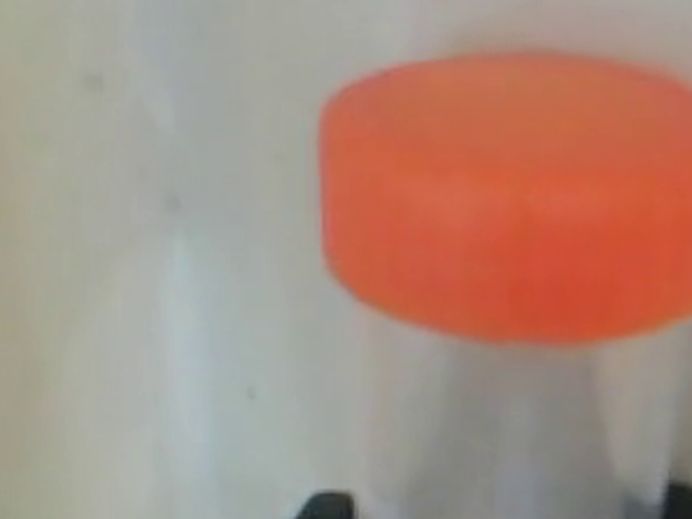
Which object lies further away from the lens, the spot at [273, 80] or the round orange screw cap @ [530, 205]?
the spot at [273, 80]

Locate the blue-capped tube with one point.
can't see any blue-capped tube

